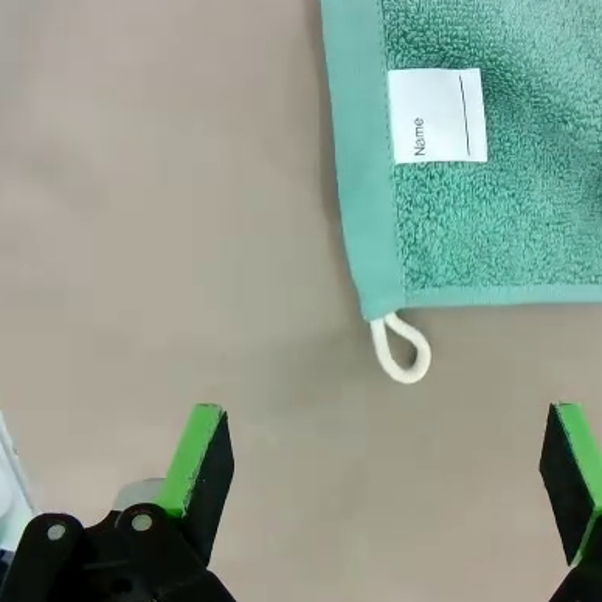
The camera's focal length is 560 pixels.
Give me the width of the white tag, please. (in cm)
3.1 centimeters.

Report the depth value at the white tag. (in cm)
17.8 centimeters.

